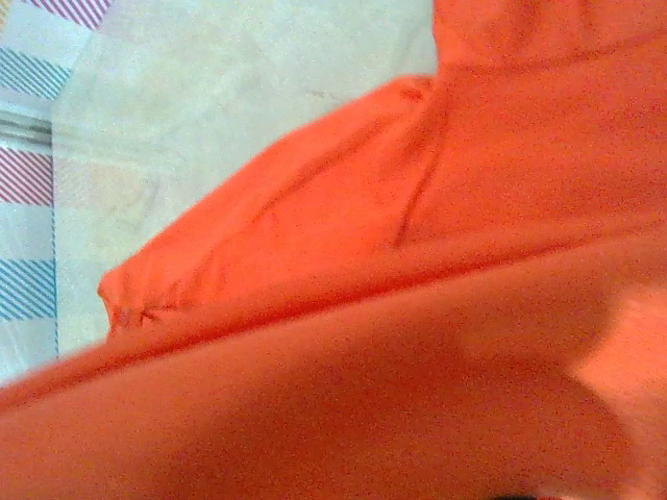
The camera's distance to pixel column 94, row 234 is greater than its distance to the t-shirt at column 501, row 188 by 310 mm.
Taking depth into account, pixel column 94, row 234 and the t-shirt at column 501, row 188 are 447 mm apart.
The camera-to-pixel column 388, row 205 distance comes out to 174 mm.
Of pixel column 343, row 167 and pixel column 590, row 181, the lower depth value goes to pixel column 590, row 181.
